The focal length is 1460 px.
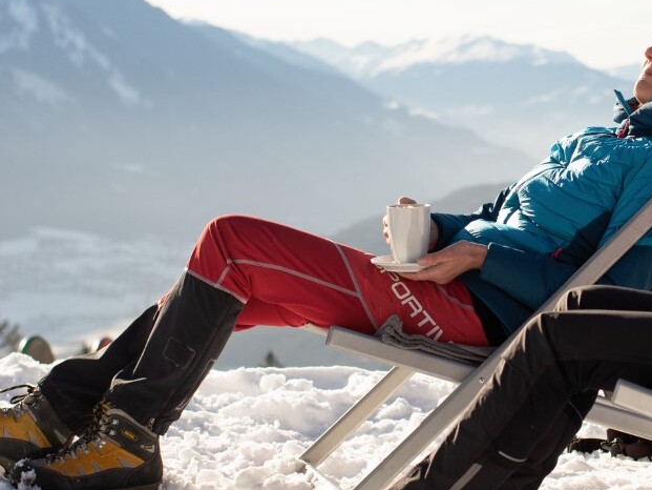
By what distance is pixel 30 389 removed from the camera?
13.9ft

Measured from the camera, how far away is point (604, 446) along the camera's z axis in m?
4.91

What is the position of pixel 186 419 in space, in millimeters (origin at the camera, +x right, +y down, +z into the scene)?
(-489, 616, 5334)

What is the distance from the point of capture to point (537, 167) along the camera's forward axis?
4.37m

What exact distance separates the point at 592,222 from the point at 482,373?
0.65m

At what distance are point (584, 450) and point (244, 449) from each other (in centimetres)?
114

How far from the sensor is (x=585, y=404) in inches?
123

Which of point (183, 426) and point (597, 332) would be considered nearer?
point (597, 332)

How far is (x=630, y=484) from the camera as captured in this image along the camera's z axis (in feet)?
14.5

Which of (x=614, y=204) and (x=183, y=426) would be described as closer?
(x=614, y=204)

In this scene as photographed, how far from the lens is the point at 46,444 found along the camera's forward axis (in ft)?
13.7

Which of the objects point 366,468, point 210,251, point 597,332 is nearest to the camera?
point 597,332

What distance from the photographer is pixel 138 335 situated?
411cm

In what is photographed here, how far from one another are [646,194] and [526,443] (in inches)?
45.4

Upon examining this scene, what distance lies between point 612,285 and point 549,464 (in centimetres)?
60

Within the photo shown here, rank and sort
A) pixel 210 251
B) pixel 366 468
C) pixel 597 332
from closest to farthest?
pixel 597 332 < pixel 210 251 < pixel 366 468

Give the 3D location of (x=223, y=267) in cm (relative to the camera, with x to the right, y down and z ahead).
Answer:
(-26, 6, 389)

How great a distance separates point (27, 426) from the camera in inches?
164

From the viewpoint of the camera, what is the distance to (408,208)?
3.87 meters

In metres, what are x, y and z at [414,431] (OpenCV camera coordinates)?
(0.23, 0.49, 3.85)

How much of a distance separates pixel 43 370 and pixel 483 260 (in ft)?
8.20

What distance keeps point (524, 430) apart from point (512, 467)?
0.09m
